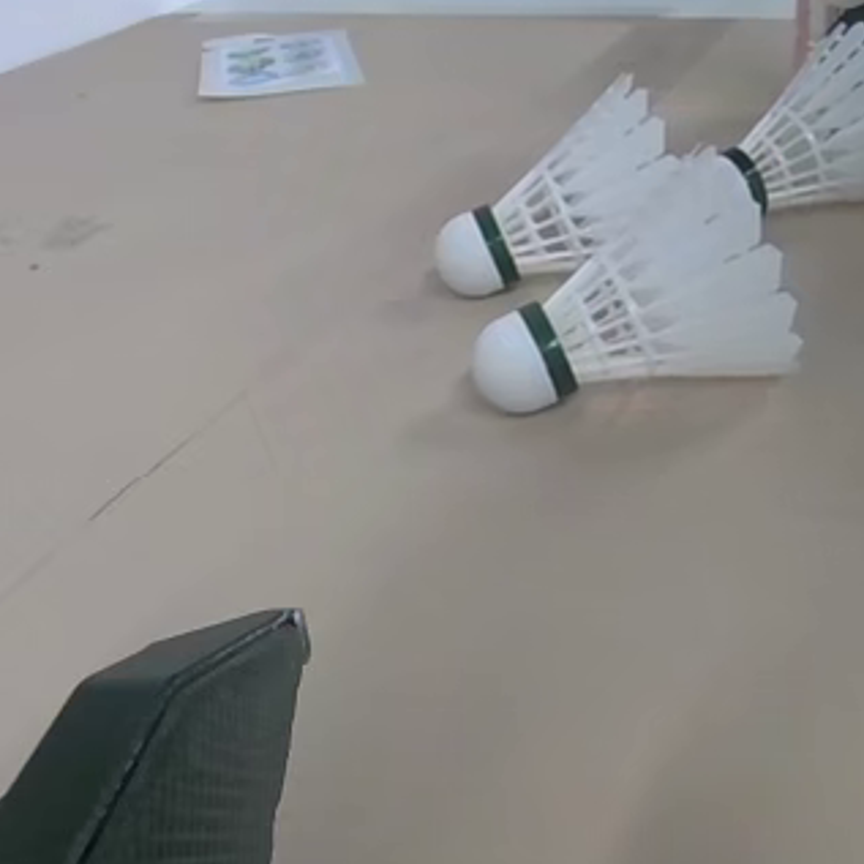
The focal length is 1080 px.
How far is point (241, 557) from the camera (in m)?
0.246
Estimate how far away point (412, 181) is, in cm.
43.3
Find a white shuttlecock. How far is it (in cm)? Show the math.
Position in the image: (606, 164)
Edge pixels: (459, 290), (661, 120)
Size in the image = √((661 − 459)² + (290 − 120)²) = 264 px
Real size ≈ 8.1 cm
Depth = focal length × real size ÷ size in the image = 1080 × 8.1 ÷ 264 = 33.1 cm
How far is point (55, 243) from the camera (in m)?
0.402
